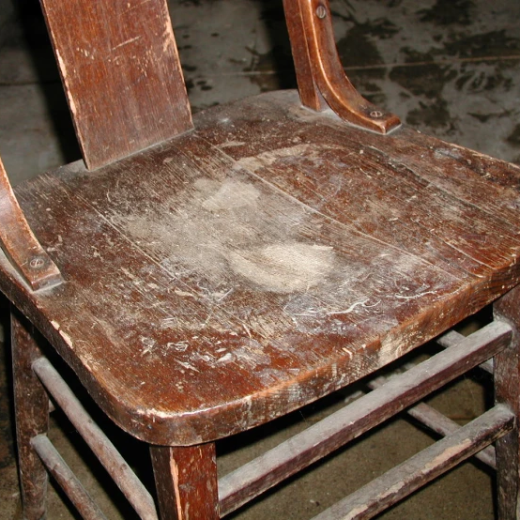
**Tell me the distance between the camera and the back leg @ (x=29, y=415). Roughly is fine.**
around 1.4 m

